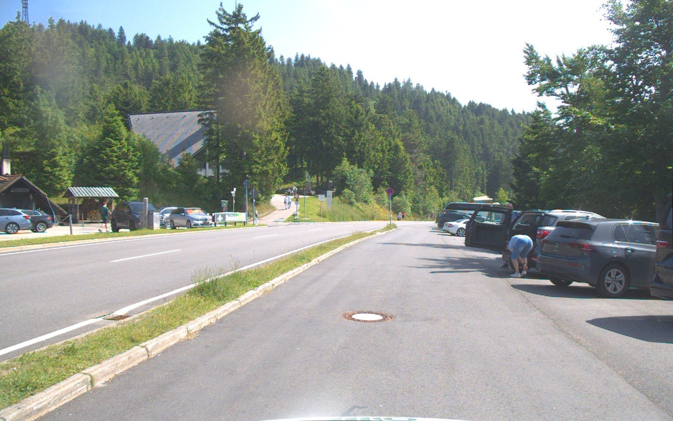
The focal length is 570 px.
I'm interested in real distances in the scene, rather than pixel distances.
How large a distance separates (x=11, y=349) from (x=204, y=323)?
7.07 ft

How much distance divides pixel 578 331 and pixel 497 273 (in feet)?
21.0

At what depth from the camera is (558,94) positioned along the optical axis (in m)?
27.0

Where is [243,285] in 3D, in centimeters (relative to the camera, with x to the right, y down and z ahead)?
(-170, 129, 978)

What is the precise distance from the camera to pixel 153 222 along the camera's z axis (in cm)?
2640

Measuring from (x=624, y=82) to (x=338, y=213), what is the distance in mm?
57692

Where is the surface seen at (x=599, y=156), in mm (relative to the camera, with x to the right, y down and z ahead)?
(9204, -1735, 20245)

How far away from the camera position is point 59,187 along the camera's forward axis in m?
49.0

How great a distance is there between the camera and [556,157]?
1122 inches

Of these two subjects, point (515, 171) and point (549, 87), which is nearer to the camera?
point (549, 87)

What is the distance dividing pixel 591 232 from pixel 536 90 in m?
20.0

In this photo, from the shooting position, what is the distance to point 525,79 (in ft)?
90.8

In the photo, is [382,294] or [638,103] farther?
[638,103]

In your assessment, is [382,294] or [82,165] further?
[82,165]

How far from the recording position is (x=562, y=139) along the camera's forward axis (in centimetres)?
2787

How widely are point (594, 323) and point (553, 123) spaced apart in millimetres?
21879

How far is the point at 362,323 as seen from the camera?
25.2ft

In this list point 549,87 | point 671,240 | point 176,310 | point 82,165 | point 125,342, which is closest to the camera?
point 125,342

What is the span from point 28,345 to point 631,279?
1012 cm

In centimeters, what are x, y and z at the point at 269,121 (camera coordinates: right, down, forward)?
(-792, -885, 6173)

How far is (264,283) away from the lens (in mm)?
10358

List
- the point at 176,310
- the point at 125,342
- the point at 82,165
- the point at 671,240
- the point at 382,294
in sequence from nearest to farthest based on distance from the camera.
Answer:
the point at 125,342, the point at 176,310, the point at 671,240, the point at 382,294, the point at 82,165

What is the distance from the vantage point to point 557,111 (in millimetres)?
27523
